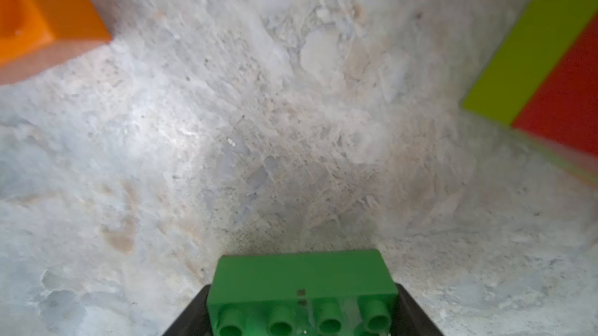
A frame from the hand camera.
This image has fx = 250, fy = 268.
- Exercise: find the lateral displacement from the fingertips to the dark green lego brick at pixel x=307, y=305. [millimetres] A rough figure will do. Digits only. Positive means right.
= 2
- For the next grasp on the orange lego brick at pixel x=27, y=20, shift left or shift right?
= left
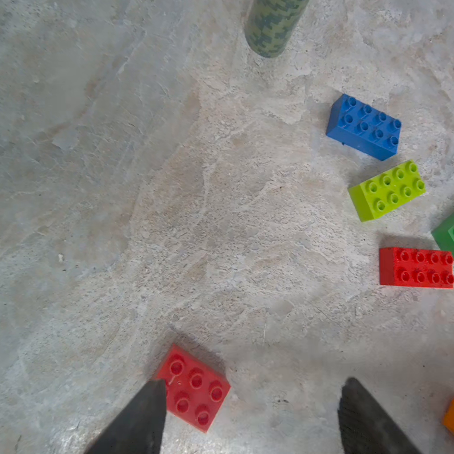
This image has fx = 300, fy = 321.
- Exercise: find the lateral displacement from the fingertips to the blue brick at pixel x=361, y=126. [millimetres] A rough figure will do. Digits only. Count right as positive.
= 92
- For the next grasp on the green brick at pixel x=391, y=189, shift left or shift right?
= right
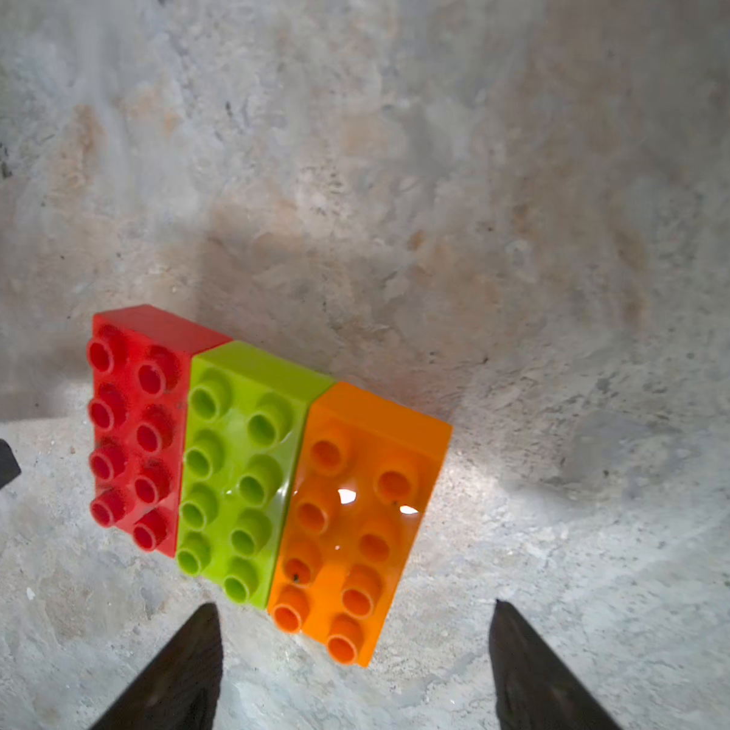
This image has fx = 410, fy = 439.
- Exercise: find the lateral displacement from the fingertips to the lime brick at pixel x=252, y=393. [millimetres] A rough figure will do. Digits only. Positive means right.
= -24
